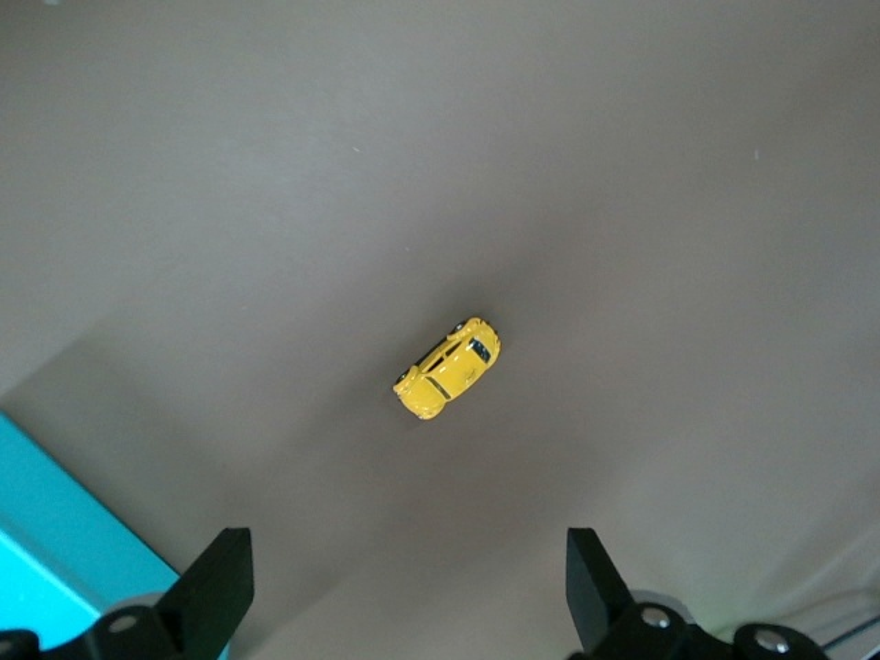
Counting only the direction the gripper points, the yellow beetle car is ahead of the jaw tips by 304 mm.
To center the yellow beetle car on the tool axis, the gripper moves 19 mm to the right and 10 mm up.
